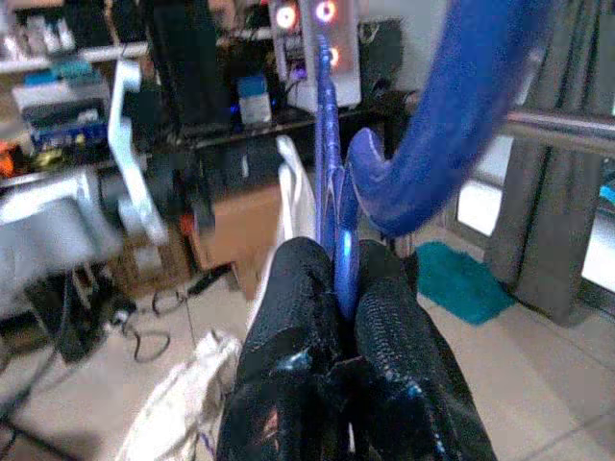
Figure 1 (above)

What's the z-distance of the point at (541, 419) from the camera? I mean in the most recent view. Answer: 0.910 m.
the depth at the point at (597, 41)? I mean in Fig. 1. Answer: 0.850 m.
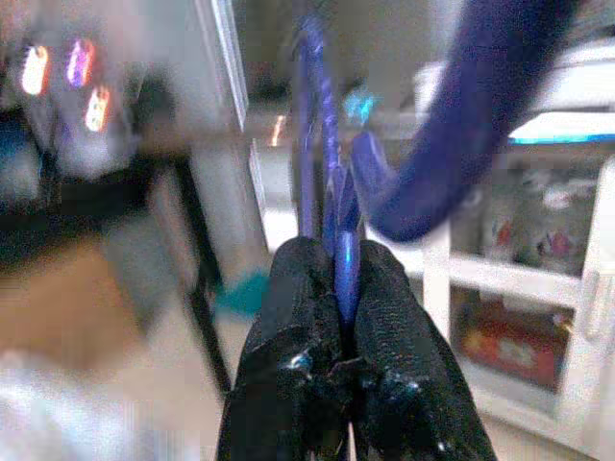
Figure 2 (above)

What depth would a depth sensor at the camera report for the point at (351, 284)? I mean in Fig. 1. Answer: 0.073 m.
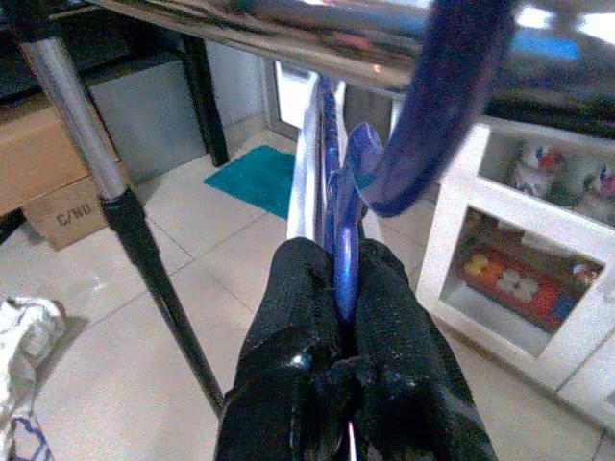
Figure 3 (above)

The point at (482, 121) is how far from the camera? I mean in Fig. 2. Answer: 0.062 m.
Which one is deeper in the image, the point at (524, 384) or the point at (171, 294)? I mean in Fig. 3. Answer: The point at (524, 384).
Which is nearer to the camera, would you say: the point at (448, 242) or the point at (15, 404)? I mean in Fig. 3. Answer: The point at (448, 242).
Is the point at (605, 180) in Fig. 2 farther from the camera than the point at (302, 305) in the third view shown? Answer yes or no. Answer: Yes.
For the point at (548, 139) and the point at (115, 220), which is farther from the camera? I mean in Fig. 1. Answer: The point at (115, 220).
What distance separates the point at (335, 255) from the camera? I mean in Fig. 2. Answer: 0.079 m.
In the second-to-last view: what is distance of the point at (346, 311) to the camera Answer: 0.071 m.
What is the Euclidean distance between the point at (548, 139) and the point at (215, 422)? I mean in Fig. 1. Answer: 1.120 m.
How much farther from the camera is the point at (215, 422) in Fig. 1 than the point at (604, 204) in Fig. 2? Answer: 0.471 m.
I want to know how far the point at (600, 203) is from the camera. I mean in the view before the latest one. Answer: 0.604 m.
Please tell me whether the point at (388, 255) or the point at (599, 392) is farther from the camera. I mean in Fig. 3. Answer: The point at (599, 392).
